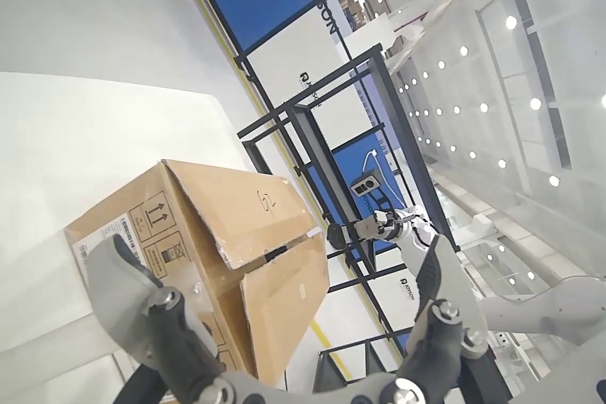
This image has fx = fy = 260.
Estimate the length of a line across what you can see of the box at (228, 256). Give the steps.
Actual span ≈ 29.6 cm
Endpoints: (119, 190), (316, 310)
Span in the image = √((316 - 119)² + (310 - 190)²) = 231 px
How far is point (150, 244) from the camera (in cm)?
23.2
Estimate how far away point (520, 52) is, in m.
3.943
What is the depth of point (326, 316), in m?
2.303
